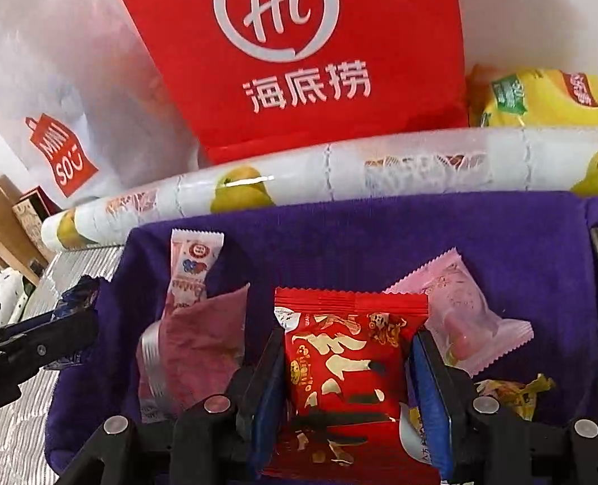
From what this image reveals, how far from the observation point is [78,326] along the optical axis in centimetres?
15.2

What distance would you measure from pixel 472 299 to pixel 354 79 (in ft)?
0.511

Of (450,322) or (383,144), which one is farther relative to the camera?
(383,144)

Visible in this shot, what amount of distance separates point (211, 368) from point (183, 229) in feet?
0.432

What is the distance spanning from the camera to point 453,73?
0.618 ft

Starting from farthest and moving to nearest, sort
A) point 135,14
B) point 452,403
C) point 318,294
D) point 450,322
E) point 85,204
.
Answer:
point 85,204
point 135,14
point 450,322
point 318,294
point 452,403

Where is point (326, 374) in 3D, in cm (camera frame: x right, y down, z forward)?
(0.7, 3.7, 9.3)

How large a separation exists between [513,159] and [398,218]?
79 mm

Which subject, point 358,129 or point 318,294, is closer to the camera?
point 318,294

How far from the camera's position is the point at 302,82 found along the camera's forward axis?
22.2cm

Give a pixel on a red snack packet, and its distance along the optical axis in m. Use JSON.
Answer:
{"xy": [345, 374], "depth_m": 0.092}

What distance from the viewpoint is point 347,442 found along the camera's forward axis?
0.270 feet

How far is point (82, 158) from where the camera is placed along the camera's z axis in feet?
0.931

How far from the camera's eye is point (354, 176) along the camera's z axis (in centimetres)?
20.4

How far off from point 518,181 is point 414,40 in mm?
107

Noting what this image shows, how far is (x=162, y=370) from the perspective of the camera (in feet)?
0.481

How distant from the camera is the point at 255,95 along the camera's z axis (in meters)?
0.240

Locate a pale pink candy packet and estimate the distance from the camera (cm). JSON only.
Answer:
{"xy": [457, 311], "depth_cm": 14.8}

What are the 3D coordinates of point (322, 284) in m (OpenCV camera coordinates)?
(0.014, 0.026, 0.214)
